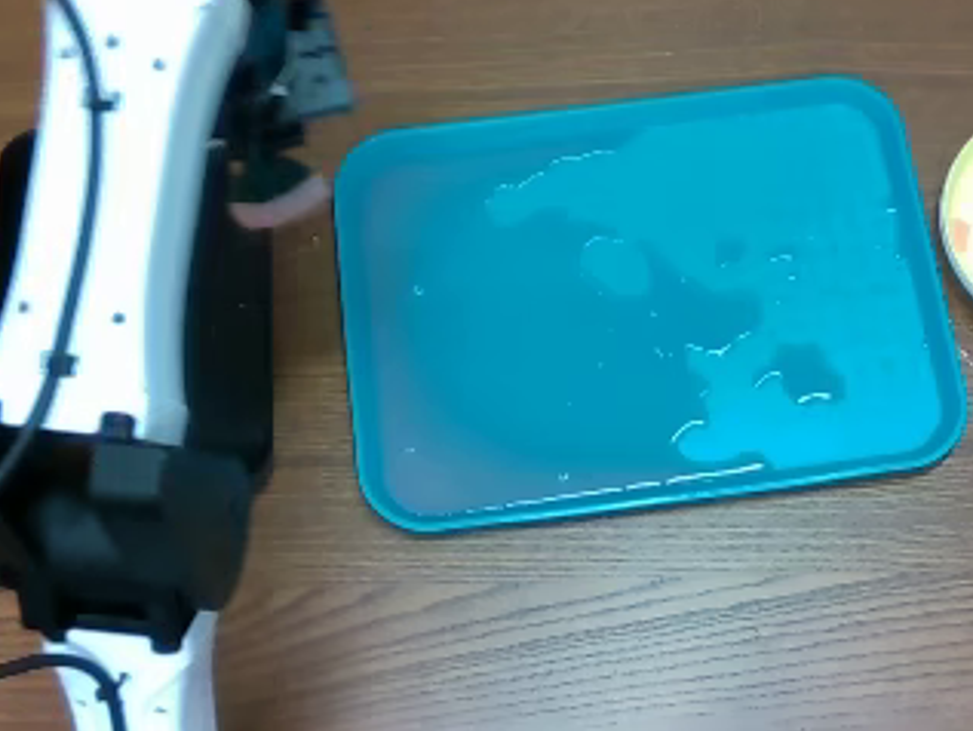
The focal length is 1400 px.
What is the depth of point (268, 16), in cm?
60.5
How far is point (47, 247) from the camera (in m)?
0.498
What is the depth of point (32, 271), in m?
0.498
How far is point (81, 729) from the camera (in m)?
0.600
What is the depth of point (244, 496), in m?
0.580
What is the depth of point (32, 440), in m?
0.558
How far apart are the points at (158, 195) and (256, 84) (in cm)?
16.1
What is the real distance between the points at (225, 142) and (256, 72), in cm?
5.6
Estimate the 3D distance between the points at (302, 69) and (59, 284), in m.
0.238
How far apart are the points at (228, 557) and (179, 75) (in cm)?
19.1
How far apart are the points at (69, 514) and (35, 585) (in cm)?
3.5
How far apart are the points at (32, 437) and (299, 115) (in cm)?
21.8
